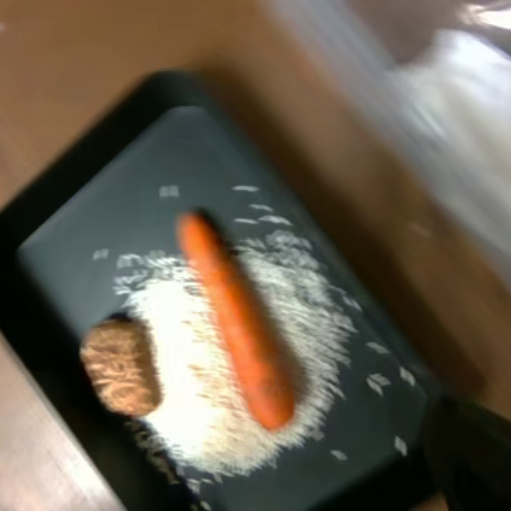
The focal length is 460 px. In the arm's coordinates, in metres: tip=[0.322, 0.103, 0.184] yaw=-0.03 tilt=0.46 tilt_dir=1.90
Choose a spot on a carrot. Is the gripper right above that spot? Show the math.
Carrot: pixel (249, 334)
Spot straight below the gripper: (257, 306)
Error right in the picture ≈ -0.005 m
Error up in the picture ≈ -0.015 m
Picture right, in the arm's axes = (cos(yaw), sin(yaw)) = (cos(-0.03), sin(-0.03)) = (1.000, -0.030)
Picture up, in the arm's axes = (-sin(yaw), cos(yaw)) = (0.030, 1.000)
Move = error right × picture right + error up × picture up = -0.005 × (1.000, -0.030) + (-0.015) × (0.030, 1.000) = (-0.005, -0.015) m
Target = tip + move = (0.322, 0.103) + (-0.005, -0.015) = (0.317, 0.088) m
Length of the move = √((-0.005)² + (-0.015)²) = 0.016 m
Lined up (within 0.02 m)? 0.016 < 0.02, so yes
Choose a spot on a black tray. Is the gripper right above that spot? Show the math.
Black tray: pixel (166, 142)
Spot straight below the gripper: (257, 306)
Error right in the picture ≈ -0.059 m
Error up in the picture ≈ 0.099 m
Picture right, in the arm's axes = (cos(yaw), sin(yaw)) = (cos(-0.03), sin(-0.03)) = (1.000, -0.030)
Picture up, in the arm's axes = (-sin(yaw), cos(yaw)) = (0.030, 1.000)
Move = error right × picture right + error up × picture up = -0.059 × (1.000, -0.030) + 0.099 × (0.030, 1.000) = (-0.056, 0.101) m
Target = tip + move = (0.322, 0.103) + (-0.056, 0.101) = (0.266, 0.204) m
Length of the move = √((-0.056)² + 0.101²) = 0.115 m
Lined up (within 0.02 m)? 0.115 ≥ 0.02, so no
